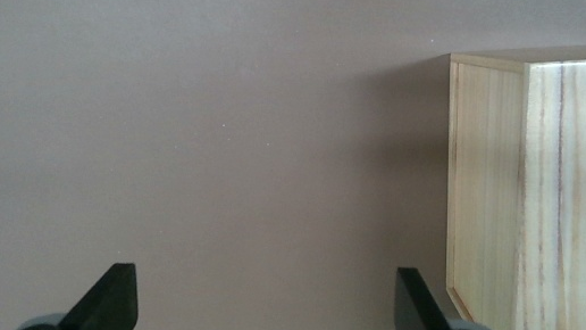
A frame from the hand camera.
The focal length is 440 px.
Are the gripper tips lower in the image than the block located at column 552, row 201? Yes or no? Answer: Yes.
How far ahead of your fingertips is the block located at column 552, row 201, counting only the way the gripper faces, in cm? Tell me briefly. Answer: Looks like 23.2 cm.
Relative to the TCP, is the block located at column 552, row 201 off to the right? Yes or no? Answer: yes
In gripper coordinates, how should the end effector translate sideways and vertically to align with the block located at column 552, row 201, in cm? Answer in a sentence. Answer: Shift 24.5 cm to the right and 2.7 cm down.
